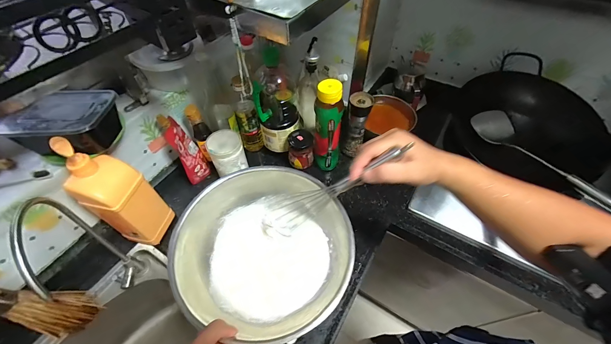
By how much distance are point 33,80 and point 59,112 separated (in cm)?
24.9

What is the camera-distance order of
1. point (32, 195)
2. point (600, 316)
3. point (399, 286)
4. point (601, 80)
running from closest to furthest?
point (600, 316)
point (32, 195)
point (601, 80)
point (399, 286)

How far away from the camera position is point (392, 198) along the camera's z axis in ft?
2.24

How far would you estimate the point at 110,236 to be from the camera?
0.61m

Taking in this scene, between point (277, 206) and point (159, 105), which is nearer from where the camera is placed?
point (277, 206)

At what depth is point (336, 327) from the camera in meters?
0.51

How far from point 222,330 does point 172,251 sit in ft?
0.44

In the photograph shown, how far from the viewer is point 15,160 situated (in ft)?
1.61

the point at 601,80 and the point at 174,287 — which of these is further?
the point at 601,80

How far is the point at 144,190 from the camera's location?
0.54 m

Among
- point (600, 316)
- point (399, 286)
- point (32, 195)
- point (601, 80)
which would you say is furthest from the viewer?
point (399, 286)

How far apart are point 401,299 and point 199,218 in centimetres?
90.4

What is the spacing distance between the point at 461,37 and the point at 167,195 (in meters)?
0.95

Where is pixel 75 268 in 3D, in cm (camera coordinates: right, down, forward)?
(-48.0, 20.2, 56.1)

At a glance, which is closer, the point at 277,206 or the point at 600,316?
the point at 600,316

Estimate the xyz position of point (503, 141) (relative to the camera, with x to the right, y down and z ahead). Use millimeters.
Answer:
(523, -81, 711)

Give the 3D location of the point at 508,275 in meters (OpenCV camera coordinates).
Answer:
(0.429, 0.218, 0.567)

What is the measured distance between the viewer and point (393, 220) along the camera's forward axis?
65.0cm

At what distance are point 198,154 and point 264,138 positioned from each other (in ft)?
0.58

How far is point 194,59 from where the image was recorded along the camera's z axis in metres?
0.57

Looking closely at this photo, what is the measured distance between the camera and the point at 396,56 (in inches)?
36.26

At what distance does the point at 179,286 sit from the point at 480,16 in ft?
3.23

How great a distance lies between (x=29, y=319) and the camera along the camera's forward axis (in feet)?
1.14
